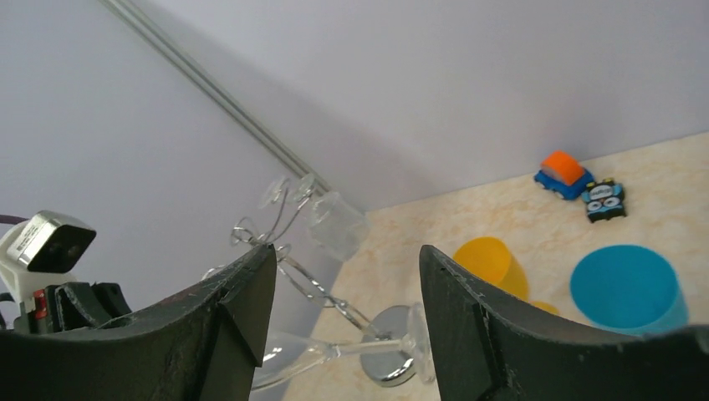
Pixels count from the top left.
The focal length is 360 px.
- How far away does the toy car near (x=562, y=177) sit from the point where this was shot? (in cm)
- 57.9 cm
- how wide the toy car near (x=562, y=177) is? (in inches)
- 3.1 in
